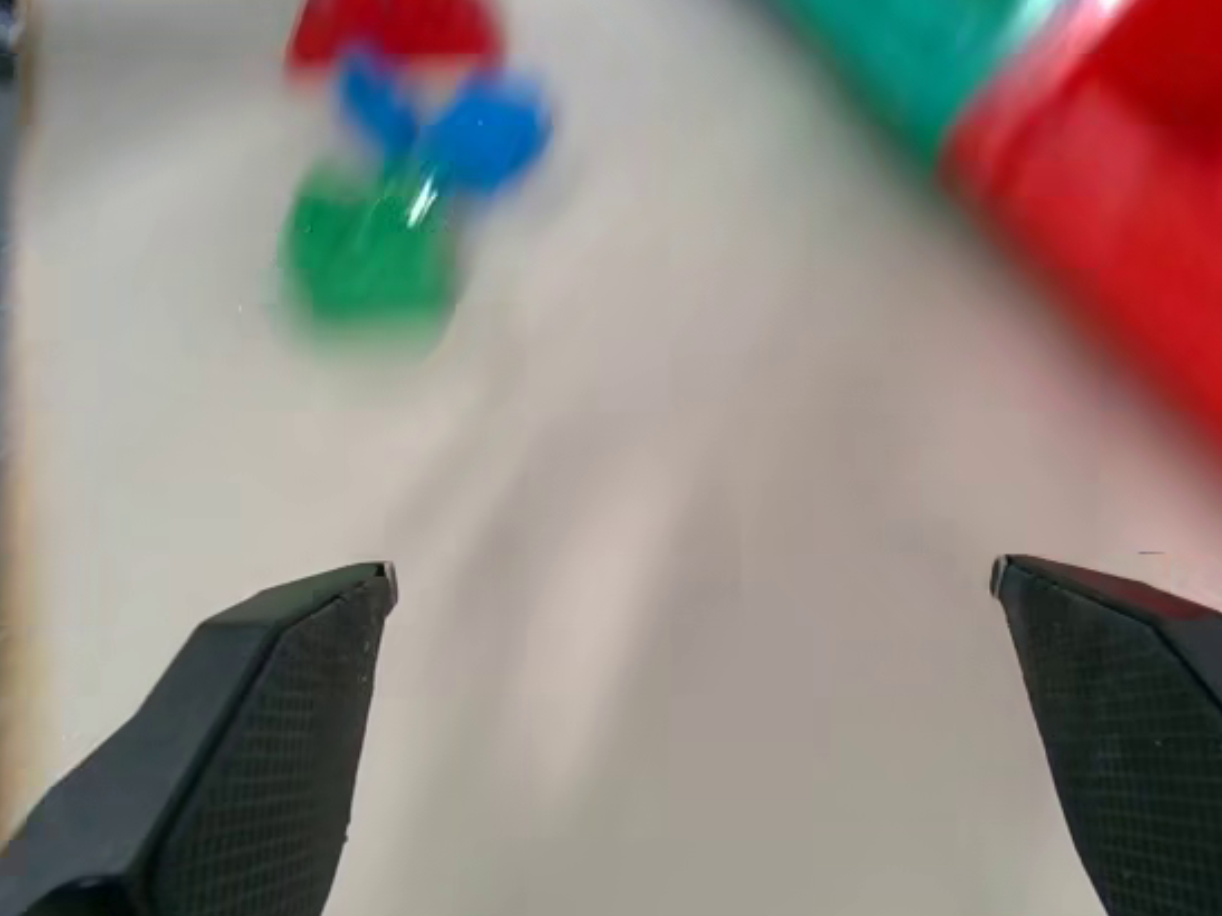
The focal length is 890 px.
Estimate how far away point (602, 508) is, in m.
0.175
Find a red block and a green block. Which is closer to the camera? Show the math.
Red block: pixel (409, 21), depth ≈ 25.4 cm
Green block: pixel (369, 251), depth ≈ 19.6 cm
Depths: 19.6 < 25.4
Closer: green block
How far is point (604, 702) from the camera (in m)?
0.150
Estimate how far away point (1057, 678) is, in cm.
9.0
